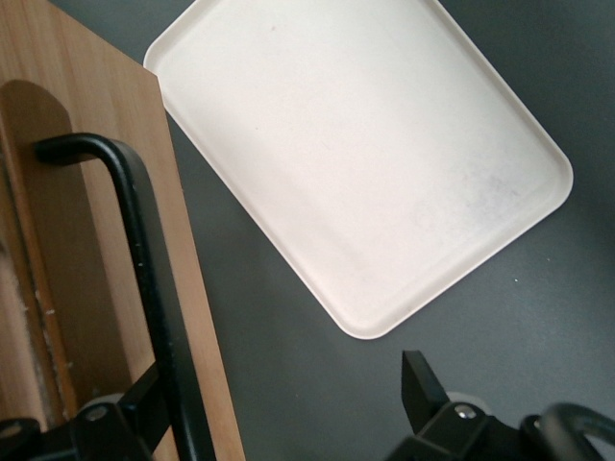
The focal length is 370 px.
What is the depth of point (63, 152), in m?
0.124
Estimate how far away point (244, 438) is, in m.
0.419
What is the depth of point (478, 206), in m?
0.364
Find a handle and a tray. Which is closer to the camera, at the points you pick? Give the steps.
Handle: pixel (69, 149), depth ≈ 12.3 cm
Tray: pixel (389, 163), depth ≈ 37.0 cm
Compare the depths: 12.3 < 37.0
Answer: handle
